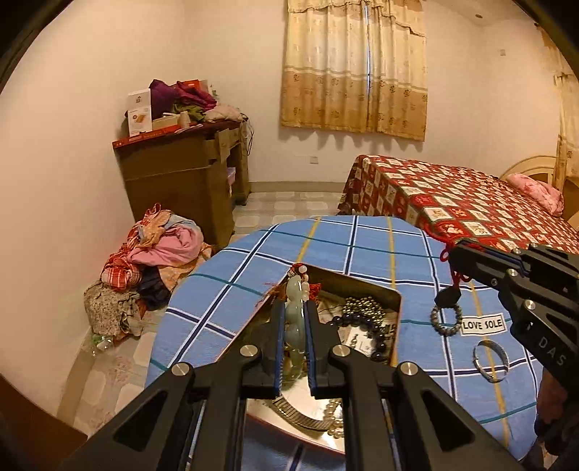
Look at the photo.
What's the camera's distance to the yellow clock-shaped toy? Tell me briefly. I don't see a yellow clock-shaped toy.
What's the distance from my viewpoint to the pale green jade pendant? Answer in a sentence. The camera sees the pale green jade pendant at a depth of 110 mm.
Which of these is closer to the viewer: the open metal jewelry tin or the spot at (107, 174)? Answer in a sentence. Weighing the open metal jewelry tin against the spot at (107, 174) for camera distance, the nearer is the open metal jewelry tin.
